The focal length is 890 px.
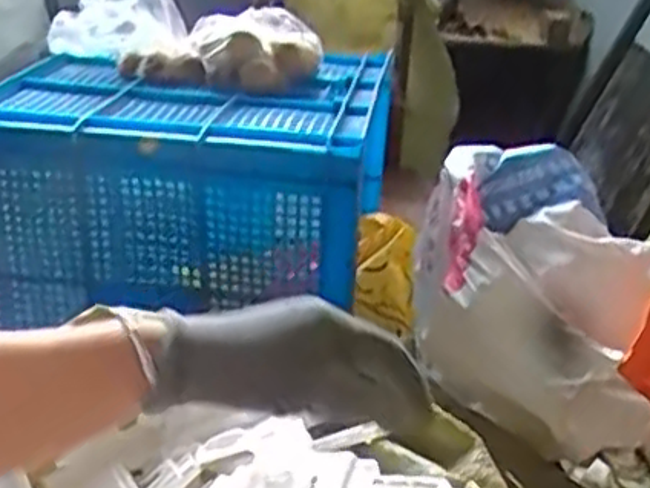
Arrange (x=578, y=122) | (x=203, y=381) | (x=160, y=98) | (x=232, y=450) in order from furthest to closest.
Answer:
(x=578, y=122) → (x=160, y=98) → (x=232, y=450) → (x=203, y=381)

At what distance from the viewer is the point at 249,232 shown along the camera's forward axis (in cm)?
105.2

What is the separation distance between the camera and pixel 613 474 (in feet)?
4.290

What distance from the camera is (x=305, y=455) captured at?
67.5 cm

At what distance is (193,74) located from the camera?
3.975 feet

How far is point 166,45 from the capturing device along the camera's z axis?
1230mm

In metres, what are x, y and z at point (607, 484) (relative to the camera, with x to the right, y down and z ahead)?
(0.422, 0.358, 1.319)

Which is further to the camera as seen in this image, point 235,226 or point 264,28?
point 264,28

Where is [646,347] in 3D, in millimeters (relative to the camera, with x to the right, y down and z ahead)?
(325, 105, 894)

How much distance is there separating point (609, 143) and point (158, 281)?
160.7 cm

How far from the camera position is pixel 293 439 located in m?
0.696

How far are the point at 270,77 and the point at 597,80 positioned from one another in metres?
1.493

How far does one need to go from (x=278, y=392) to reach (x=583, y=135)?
2.109m

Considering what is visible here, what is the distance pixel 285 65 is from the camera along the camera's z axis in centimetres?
119.3

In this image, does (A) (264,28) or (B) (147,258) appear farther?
(A) (264,28)

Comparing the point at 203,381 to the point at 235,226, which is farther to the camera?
the point at 235,226

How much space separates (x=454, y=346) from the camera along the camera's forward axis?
1.037 metres

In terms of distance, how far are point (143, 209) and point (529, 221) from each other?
464 millimetres

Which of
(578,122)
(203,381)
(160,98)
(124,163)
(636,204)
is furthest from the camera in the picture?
(578,122)

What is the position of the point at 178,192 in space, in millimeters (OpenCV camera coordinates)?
(-169, -59, 1029)

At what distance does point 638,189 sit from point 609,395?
4.144 feet

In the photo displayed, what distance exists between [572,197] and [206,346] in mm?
727

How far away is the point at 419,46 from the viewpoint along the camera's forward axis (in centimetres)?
182.8
